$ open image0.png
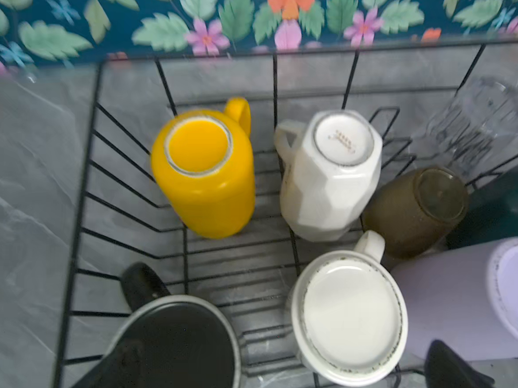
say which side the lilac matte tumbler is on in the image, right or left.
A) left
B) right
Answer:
B) right
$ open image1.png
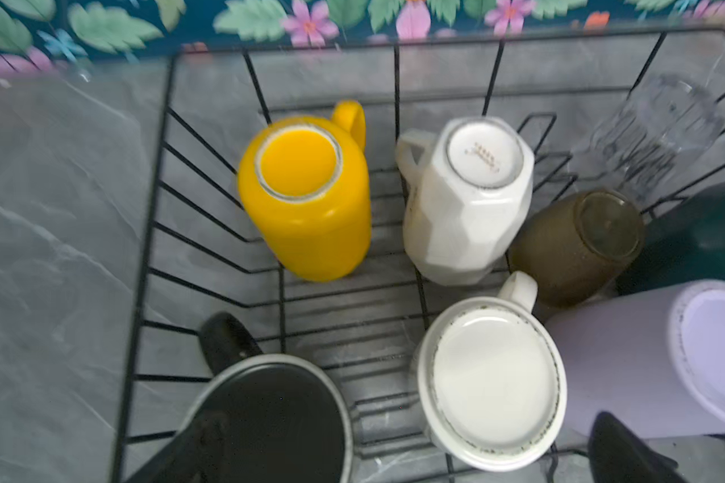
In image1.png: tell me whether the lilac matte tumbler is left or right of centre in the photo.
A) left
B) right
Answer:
B) right
